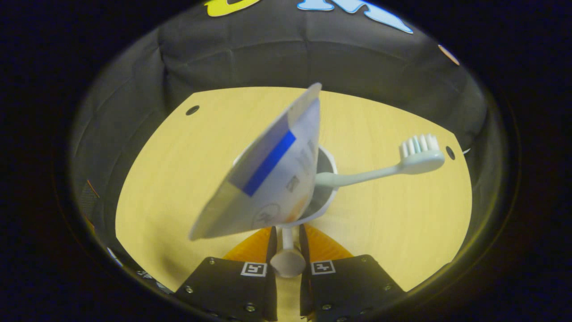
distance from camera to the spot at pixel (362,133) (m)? About 0.261 m
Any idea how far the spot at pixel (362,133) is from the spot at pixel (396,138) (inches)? About 3.6 in
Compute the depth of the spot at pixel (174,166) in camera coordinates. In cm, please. About 25.8 cm
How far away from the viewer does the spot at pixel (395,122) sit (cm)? About 28.1 cm
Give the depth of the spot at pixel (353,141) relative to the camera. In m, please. About 0.252 m
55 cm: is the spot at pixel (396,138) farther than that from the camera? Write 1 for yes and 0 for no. 0
